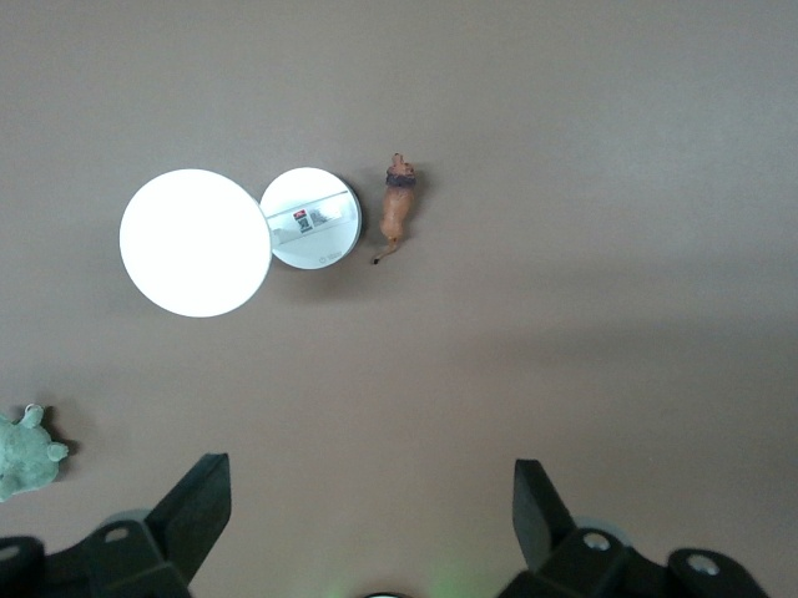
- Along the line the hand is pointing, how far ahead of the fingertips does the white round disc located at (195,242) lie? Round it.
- 23 centimeters
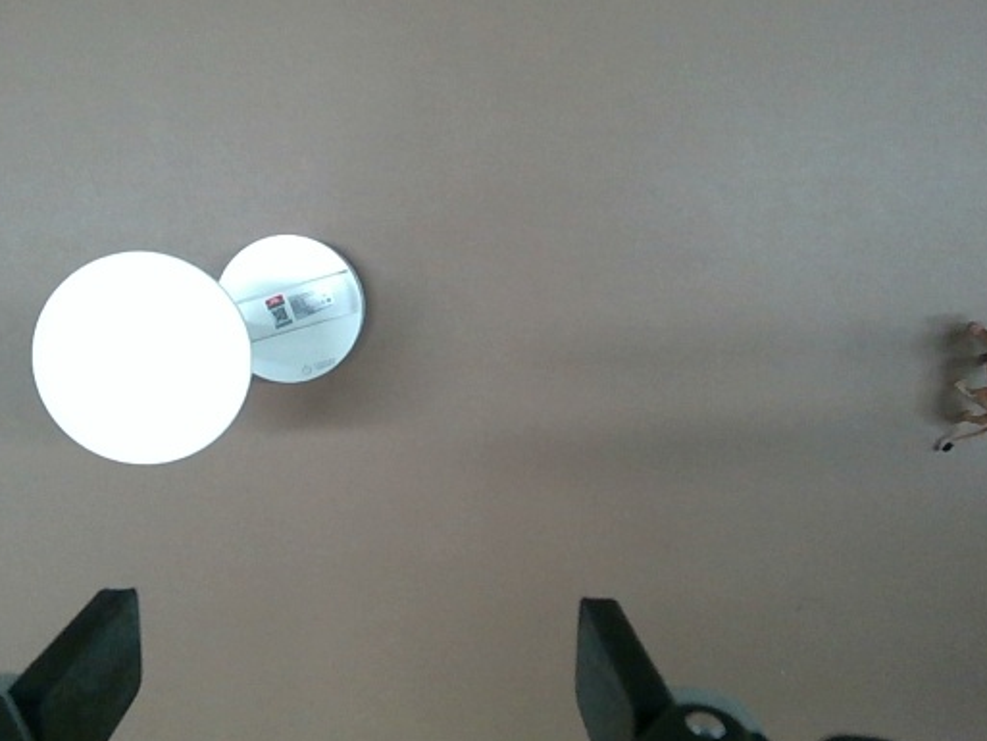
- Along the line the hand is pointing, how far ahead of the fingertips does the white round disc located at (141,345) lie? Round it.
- 25 centimeters
